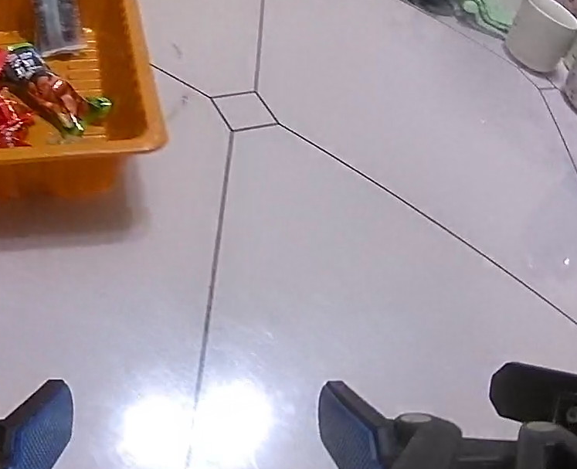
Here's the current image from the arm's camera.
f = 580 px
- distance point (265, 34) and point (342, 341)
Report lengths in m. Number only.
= 0.357
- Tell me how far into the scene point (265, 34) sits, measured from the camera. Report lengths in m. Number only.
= 0.586
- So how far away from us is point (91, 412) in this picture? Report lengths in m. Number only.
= 0.299
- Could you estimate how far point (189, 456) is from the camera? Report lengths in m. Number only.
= 0.301
